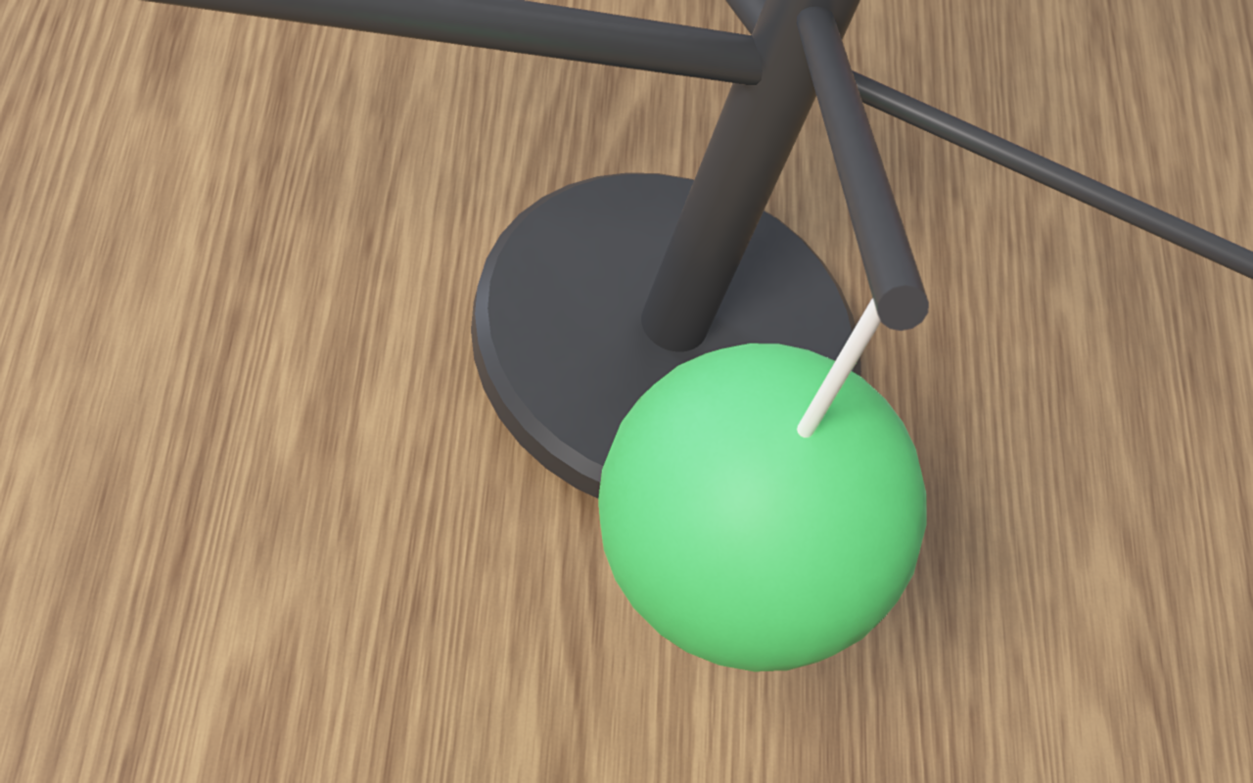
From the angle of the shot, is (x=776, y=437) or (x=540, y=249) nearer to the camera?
(x=776, y=437)

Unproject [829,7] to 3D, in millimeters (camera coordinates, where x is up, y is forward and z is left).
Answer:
(80, 362, -42)

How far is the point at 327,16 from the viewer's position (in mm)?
337

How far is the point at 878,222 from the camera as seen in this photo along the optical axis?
0.913 ft

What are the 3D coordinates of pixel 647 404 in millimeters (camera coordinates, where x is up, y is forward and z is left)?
(-2, 325, -4)

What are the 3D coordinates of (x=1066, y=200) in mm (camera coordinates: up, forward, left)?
(61, 553, -140)

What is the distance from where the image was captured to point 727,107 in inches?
15.74

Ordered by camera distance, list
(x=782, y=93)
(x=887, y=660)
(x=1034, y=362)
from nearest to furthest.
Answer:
(x=782, y=93) < (x=887, y=660) < (x=1034, y=362)

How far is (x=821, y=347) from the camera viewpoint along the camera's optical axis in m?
0.483

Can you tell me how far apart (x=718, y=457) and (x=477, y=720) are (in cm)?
14.1

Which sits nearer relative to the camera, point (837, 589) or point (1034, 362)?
point (837, 589)

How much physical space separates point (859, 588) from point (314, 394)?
0.636ft

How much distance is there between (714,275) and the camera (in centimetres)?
44.2

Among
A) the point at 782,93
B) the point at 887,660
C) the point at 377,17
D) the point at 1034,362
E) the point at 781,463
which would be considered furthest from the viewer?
the point at 1034,362

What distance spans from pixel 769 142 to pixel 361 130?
0.155 meters

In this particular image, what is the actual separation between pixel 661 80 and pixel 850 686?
0.666ft

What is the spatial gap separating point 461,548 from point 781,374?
5.91 inches

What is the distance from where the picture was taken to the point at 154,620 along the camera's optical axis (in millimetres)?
415

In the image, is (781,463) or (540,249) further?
(540,249)

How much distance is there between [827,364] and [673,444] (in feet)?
0.114

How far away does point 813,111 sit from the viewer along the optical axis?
54.9 cm

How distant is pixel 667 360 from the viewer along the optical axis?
46.9cm

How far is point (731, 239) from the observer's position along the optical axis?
42.9cm
